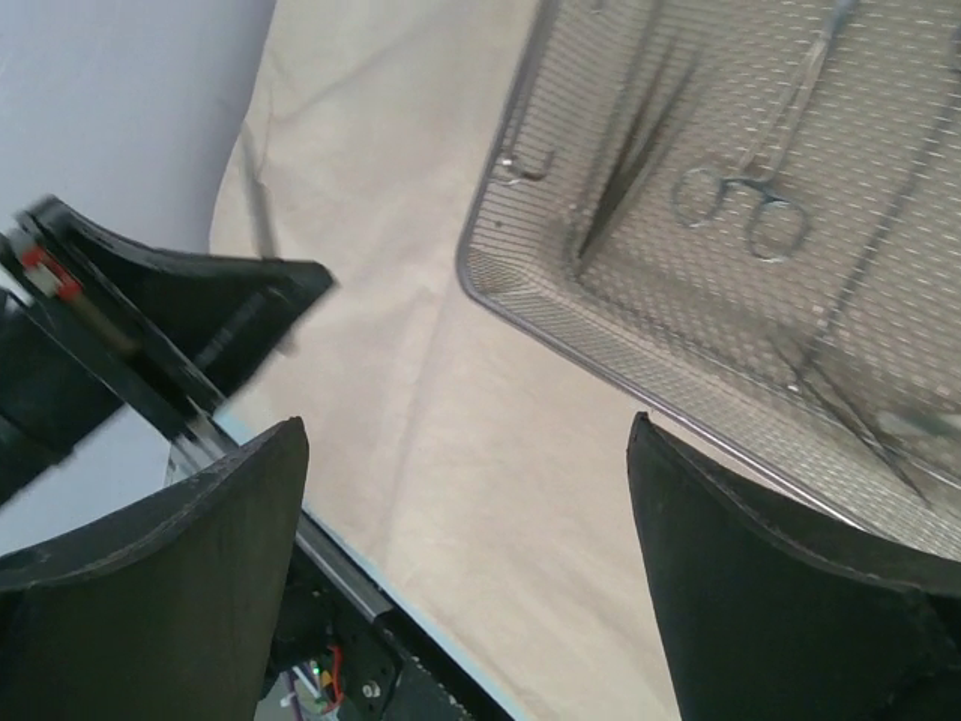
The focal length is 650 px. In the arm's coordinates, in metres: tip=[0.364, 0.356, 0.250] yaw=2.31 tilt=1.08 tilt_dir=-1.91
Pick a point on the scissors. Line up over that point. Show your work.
Scissors: pixel (774, 206)
Going straight down, the gripper lands at: (776, 392)
Offset right in the picture ≈ 0.000 m
Offset up in the picture ≈ 0.092 m
Picture right, in the arm's axes = (cos(yaw), sin(yaw)) = (cos(2.31), sin(2.31)) = (-0.674, 0.739)
Picture up, in the arm's axes = (-sin(yaw), cos(yaw)) = (-0.739, -0.674)
Move = offset right × picture right + offset up × picture up = 0.000 × (-0.674, 0.739) + 0.092 × (-0.739, -0.674) = (-0.068, -0.062) m
Target = tip + move = (0.364, 0.356) + (-0.068, -0.062) = (0.296, 0.294) m
Length of the move = √((-0.068)² + (-0.062)²) = 0.092 m
Lined up to begin with (within 0.02 m)? 0.092 ≥ 0.02, so no
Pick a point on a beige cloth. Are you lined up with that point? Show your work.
Beige cloth: pixel (469, 434)
Going straight down, the gripper lands at: (776, 392)
Offset right in the picture ≈ -0.203 m
Offset up in the picture ≈ -0.036 m
Picture right, in the arm's axes = (cos(yaw), sin(yaw)) = (cos(2.31), sin(2.31)) = (-0.674, 0.739)
Picture up, in the arm's axes = (-sin(yaw), cos(yaw)) = (-0.739, -0.674)
Move = offset right × picture right + offset up × picture up = -0.203 × (-0.674, 0.739) + (-0.036) × (-0.739, -0.674) = (0.163, -0.126) m
Target = tip + move = (0.364, 0.356) + (0.163, -0.126) = (0.527, 0.230) m
Length of the move = √(0.163² + (-0.126)²) = 0.206 m
Lined up (within 0.02 m)? 0.206 ≥ 0.02, so no
